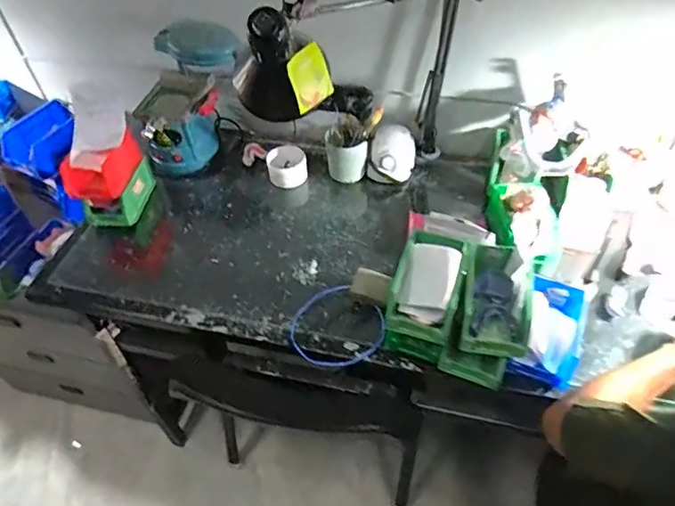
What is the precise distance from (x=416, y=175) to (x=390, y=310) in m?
0.501

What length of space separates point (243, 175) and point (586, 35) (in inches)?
31.57

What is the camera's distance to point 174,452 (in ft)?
4.701

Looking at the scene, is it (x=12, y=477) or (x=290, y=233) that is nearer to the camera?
(x=290, y=233)

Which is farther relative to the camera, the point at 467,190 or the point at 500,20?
the point at 467,190

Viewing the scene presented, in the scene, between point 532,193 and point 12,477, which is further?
point 12,477

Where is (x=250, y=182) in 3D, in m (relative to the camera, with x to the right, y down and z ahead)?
(-0.210, -0.171, 1.200)

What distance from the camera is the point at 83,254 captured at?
1079mm

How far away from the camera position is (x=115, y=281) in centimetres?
103.9

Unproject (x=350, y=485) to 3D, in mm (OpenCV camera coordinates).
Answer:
(37, 667, 1429)

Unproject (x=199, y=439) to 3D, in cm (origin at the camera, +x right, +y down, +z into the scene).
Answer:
(-40.3, 54.6, 145.6)

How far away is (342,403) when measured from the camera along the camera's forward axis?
1119mm

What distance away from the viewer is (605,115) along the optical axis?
1.051 m

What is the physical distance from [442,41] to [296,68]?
16.41 inches

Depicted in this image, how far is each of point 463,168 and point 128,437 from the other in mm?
1209

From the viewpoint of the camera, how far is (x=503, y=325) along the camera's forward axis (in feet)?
2.602

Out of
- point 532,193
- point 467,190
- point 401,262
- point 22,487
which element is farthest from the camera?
point 22,487

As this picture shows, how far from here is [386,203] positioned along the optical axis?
1179 mm

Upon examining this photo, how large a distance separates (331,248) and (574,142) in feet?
1.820

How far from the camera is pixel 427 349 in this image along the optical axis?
0.849m

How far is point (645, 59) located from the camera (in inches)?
39.75

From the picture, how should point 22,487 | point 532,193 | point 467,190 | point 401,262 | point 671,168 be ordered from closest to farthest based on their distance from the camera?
point 401,262, point 532,193, point 671,168, point 467,190, point 22,487

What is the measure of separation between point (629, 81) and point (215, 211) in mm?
927
